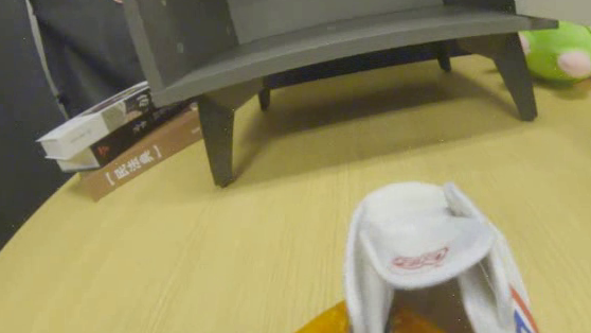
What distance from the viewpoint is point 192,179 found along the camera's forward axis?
0.377m

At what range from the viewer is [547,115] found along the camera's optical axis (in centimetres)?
29.1

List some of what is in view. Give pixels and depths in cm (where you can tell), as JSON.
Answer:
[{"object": "white shoe", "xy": [432, 280]}, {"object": "green plush toy", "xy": [570, 52], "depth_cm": 29.8}]

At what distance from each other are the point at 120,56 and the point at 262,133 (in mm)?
524

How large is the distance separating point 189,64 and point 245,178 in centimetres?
14.2

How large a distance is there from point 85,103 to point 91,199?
481 millimetres

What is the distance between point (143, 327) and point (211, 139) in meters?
0.192

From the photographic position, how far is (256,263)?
227 mm

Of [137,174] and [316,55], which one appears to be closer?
[316,55]

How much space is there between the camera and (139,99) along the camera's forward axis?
0.459 meters

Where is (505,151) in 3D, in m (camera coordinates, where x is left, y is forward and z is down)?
(-0.177, 0.257, -0.017)

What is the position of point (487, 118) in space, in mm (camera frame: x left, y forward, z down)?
(-197, 318, -60)

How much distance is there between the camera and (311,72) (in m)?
0.605

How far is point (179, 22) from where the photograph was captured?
0.312 meters

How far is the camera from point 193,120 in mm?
482

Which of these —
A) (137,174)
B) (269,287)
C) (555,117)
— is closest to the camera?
(269,287)

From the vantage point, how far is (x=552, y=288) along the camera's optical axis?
0.133 metres

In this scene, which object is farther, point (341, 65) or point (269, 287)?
point (341, 65)
